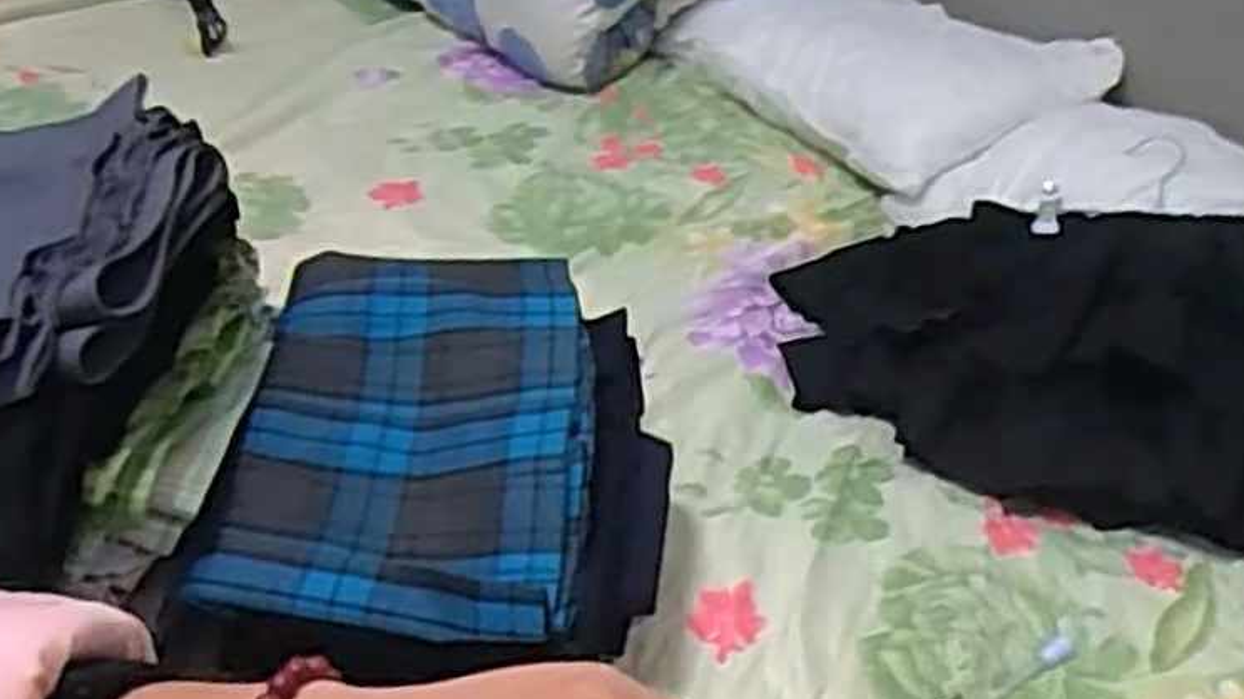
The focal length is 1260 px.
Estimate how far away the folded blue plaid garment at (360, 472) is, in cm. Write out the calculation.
Opposite edges: (208, 512), (588, 512)
Real size ≈ 22.3 cm
Size in the image = 588 - 208 = 380 px
Depth = focal length * real size / size in the image = 1260 * 22.3 / 380 = 73.9 cm
